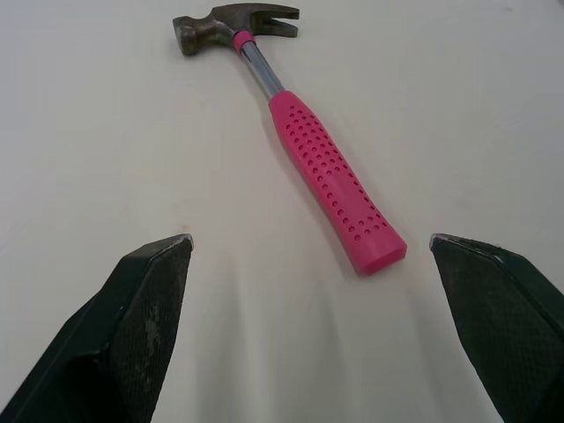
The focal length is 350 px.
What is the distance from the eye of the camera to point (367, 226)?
14.7cm

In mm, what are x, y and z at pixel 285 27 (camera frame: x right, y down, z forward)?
(-1, -117, 218)

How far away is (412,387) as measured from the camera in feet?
0.43

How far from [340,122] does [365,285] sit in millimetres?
90

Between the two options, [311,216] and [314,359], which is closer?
[314,359]

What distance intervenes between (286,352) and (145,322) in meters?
0.08

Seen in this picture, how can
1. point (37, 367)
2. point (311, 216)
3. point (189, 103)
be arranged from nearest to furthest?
point (37, 367), point (311, 216), point (189, 103)

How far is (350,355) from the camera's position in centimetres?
13.8

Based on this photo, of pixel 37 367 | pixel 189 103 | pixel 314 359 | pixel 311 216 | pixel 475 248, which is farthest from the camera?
pixel 189 103

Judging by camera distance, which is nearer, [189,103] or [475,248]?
[475,248]

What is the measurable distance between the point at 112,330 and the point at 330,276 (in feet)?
0.35

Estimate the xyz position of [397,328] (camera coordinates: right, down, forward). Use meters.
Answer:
(0.045, 0.047, 0.143)

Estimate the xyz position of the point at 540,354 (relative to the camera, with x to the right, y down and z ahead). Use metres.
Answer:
(0.044, 0.024, 0.060)

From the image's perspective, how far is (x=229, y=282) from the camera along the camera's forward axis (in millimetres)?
150

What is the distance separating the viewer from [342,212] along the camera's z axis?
0.500ft

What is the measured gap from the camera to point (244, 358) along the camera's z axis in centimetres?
13.7

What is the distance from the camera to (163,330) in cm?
7.6

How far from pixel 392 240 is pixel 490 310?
7.1 cm

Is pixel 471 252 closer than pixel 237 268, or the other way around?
pixel 471 252

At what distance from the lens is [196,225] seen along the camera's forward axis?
0.16 m

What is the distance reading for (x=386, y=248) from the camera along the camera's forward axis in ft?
0.47

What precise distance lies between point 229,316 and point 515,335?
0.10 metres

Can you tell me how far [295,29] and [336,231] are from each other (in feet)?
0.45
